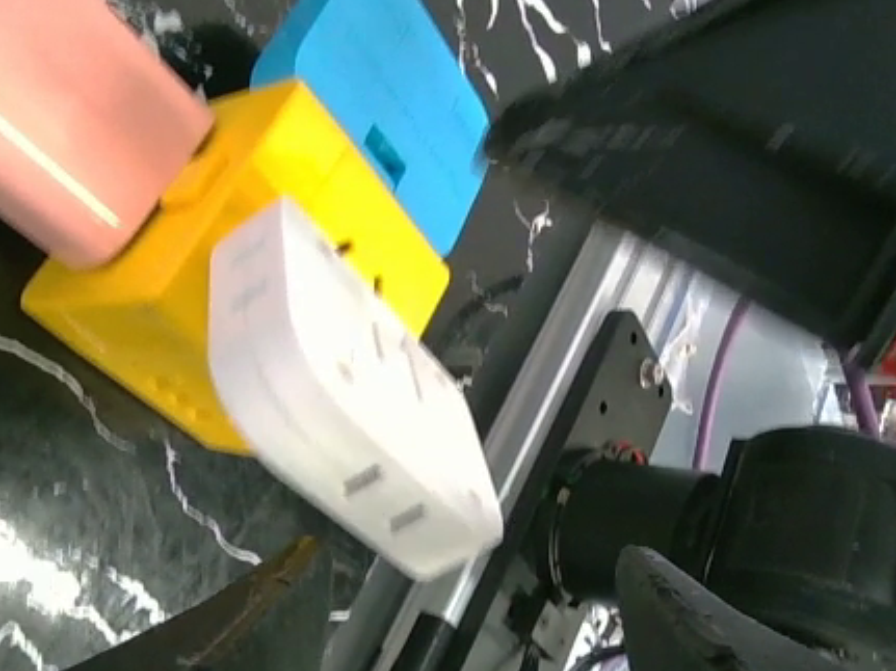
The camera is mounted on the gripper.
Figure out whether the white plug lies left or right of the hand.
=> left
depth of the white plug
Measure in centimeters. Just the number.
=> 12.1
